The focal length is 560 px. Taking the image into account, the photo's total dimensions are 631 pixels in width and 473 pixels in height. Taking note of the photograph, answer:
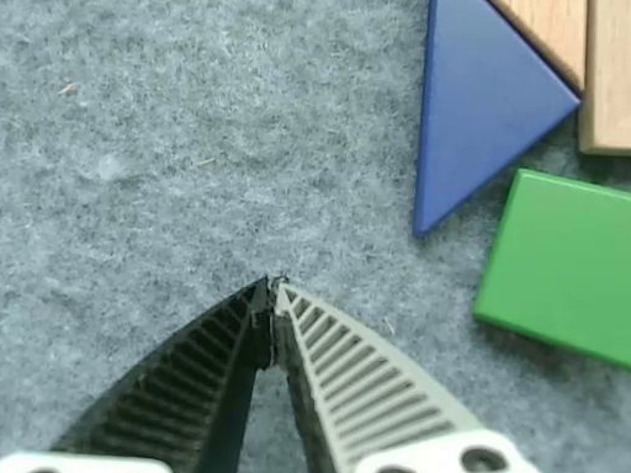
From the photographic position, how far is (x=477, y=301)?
0.124 m

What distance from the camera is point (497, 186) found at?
0.132 meters

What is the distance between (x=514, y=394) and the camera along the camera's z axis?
130mm

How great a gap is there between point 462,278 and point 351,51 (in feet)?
0.200

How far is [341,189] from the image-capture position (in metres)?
0.134

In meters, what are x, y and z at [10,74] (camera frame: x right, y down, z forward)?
(-0.079, -0.042, 0.140)

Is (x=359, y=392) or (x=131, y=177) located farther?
(x=131, y=177)

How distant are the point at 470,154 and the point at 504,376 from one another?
0.168ft

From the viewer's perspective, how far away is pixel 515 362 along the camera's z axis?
0.426 ft

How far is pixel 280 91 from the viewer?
0.444 feet

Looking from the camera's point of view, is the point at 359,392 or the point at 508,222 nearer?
the point at 359,392

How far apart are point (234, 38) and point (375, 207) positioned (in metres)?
0.055

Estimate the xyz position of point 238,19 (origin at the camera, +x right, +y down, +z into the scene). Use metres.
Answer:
(-0.019, -0.054, 0.136)

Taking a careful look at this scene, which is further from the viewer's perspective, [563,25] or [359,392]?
[563,25]

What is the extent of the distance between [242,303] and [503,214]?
0.061 metres

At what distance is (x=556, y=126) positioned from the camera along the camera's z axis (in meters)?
0.124

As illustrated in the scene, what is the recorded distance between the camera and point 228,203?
0.135 meters

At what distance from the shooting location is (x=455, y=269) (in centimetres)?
13.2

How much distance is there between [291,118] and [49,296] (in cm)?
7.4

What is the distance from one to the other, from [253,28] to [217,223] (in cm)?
4.9

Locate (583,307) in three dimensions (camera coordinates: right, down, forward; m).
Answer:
(0.054, 0.014, 0.116)
